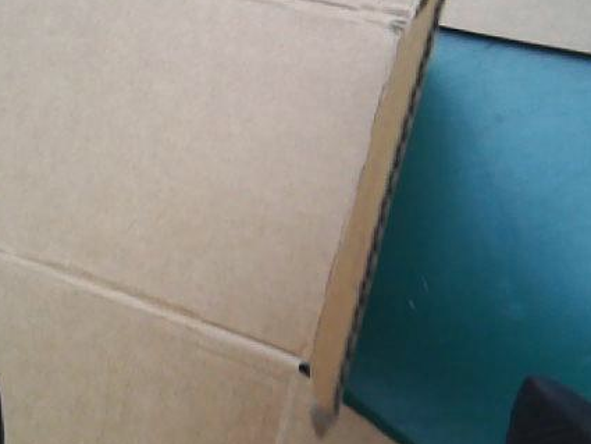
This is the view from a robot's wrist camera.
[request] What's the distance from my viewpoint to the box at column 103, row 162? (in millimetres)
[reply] roughly 225 mm
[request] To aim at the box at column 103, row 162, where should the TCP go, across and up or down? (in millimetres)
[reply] 49 mm to the left / 18 mm up
